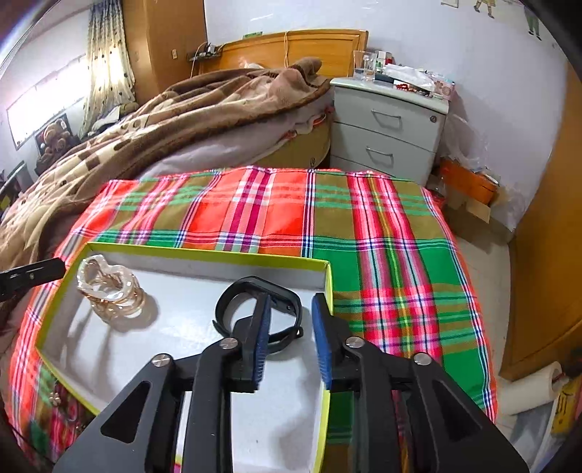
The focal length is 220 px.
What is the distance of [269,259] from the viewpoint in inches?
6.49

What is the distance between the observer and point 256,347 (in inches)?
3.04

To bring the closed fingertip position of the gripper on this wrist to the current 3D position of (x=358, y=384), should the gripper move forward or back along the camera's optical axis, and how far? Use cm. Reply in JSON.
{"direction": "back", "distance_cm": 6.7}

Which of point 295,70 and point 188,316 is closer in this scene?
point 188,316

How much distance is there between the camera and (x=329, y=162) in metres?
0.84

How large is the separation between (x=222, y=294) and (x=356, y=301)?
105mm

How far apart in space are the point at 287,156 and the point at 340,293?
0.60 m

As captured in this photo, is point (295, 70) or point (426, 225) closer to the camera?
point (426, 225)

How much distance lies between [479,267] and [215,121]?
1161mm

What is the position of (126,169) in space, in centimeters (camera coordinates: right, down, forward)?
(-38.1, -17.5, 40.0)

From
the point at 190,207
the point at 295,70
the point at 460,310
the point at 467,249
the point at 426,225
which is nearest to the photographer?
the point at 460,310

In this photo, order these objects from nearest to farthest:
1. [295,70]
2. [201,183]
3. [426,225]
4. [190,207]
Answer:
[426,225] → [190,207] → [201,183] → [295,70]

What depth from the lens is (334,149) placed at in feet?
2.59

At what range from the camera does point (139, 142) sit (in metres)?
0.42

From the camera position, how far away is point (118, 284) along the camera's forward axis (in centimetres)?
15.2

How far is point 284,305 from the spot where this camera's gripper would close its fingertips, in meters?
0.03

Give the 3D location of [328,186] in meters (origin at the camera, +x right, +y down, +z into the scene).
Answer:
(0.048, -0.070, 0.266)

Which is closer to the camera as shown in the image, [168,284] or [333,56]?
[168,284]

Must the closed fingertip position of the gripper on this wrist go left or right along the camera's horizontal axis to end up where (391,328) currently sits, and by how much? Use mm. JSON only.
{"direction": "right", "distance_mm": 76}

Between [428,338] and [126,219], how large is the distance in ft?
1.23

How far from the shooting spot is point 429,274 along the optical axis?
177 millimetres

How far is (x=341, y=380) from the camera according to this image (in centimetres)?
6.5

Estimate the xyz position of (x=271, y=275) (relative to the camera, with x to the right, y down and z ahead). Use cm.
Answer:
(-1.4, 2.4, 17.2)

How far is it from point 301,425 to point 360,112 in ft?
2.62

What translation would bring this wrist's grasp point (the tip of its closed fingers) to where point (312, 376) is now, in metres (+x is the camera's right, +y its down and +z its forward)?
(0.014, 0.053, 0.002)

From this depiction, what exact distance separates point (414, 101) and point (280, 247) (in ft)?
2.10

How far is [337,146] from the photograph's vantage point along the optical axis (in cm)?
77.6
